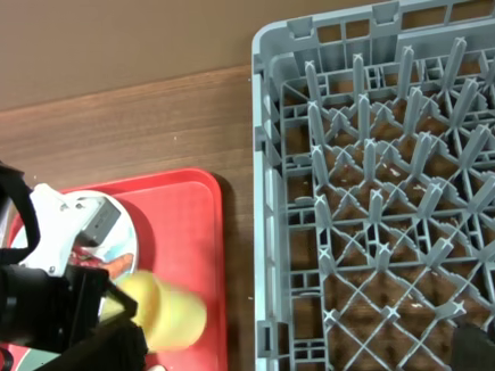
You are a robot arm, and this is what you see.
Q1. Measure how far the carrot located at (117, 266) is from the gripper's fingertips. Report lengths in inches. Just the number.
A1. 15.7

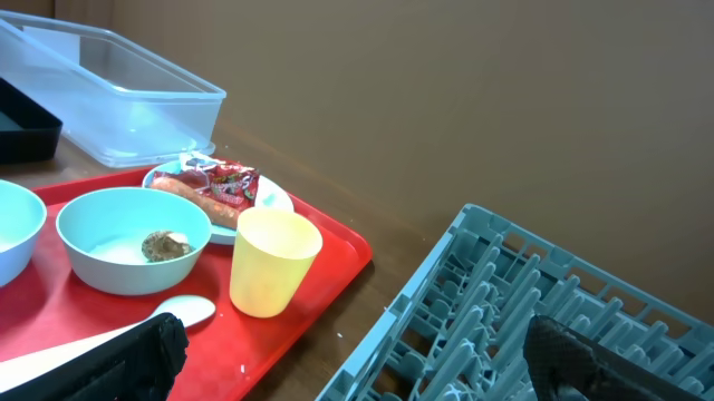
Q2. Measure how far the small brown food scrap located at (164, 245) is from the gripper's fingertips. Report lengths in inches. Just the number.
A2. 11.5

